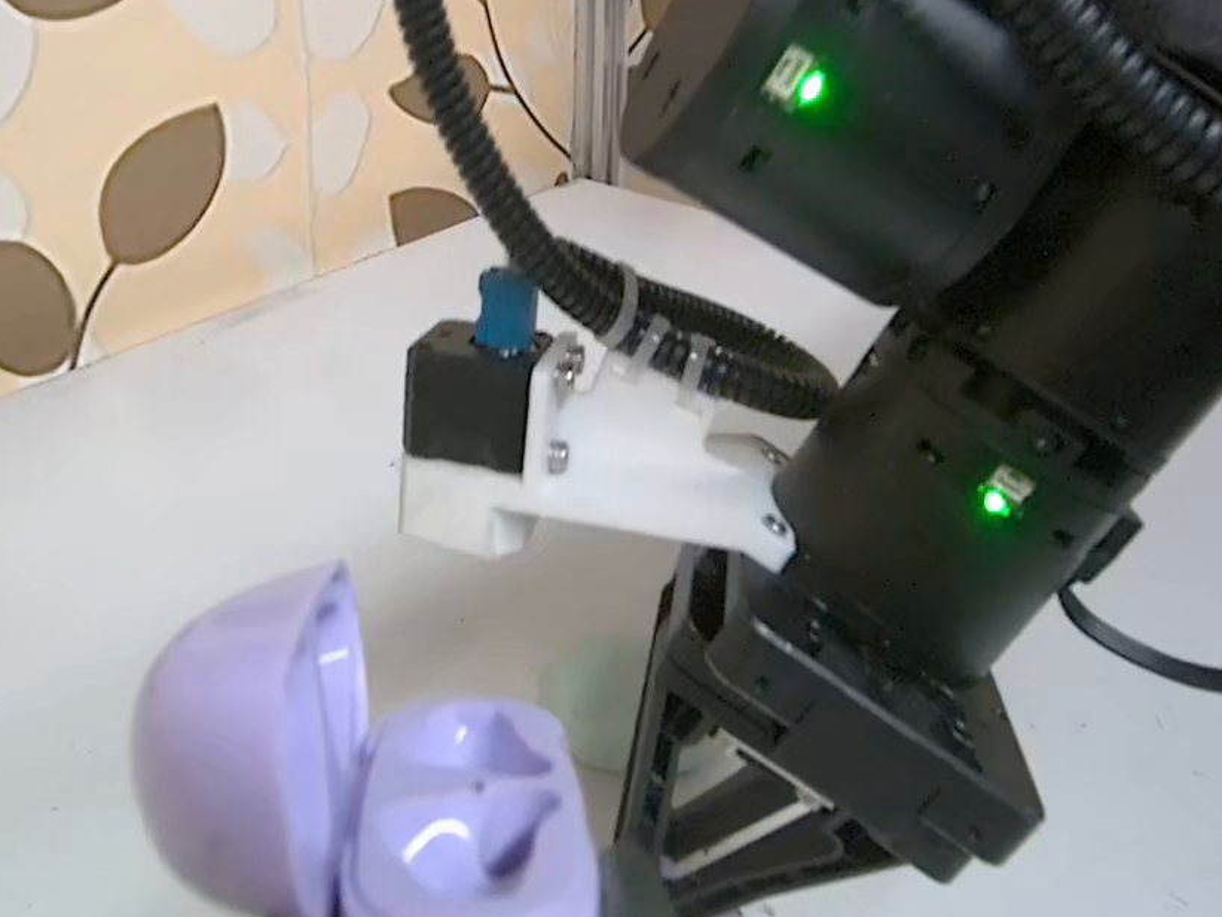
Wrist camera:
If the camera rolled a full turn around its lens axis, which side of the image would the lavender charging case seen at (412, 840) be on, right or left?
Left.
If the image centre were the origin and the x-axis pointed right, would the lid seen at (254, 691)'s x value be negative or positive?
Negative.
Where would you grab the lid seen at (254, 691), its left or right side, to pull it in toward the middle of the image?
Right.
